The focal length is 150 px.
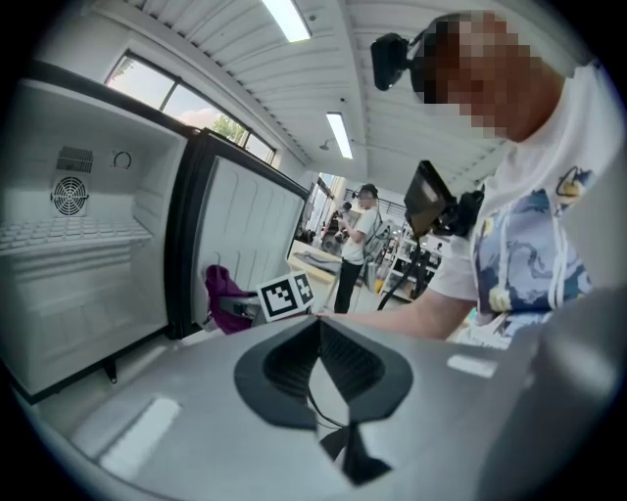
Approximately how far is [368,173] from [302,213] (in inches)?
151.62

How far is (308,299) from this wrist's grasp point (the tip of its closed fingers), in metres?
0.147

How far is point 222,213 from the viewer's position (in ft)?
0.813

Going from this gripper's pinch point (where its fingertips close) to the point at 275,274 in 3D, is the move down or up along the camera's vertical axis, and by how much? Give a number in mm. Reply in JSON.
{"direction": "down", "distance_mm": 48}

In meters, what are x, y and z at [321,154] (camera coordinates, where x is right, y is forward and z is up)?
(0.168, 3.475, 2.405)

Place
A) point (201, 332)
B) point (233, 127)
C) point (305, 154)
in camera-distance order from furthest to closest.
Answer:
point (305, 154), point (233, 127), point (201, 332)

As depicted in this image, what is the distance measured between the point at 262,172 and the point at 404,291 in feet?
11.840

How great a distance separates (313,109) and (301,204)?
8.100ft

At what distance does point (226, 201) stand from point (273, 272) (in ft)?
1.018

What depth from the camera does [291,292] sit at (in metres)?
0.231

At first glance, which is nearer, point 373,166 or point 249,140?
point 249,140

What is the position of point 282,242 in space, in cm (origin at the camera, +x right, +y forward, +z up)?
(-10.9, 48.3, 1.4)

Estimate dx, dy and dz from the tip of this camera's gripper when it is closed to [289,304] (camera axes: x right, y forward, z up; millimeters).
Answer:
(-50, 117, -41)

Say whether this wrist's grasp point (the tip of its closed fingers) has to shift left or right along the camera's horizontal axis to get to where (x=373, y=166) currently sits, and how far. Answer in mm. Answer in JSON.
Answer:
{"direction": "right", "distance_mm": 1364}

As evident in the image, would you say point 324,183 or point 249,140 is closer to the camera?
point 249,140

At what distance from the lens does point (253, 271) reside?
40.9 centimetres

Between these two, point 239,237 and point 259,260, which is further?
point 259,260

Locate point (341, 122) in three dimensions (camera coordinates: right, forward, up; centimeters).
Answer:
(33.5, 156.0, 159.5)

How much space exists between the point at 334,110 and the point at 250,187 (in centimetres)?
245.9

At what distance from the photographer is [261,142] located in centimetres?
286.6

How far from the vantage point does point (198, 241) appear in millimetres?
215

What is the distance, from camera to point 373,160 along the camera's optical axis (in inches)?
112.07

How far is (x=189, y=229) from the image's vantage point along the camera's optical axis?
19.6 centimetres

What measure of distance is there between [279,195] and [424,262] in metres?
3.444

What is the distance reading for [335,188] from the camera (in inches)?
166.47

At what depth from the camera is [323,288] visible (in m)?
1.040

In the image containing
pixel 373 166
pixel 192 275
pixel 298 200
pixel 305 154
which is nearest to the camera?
pixel 192 275
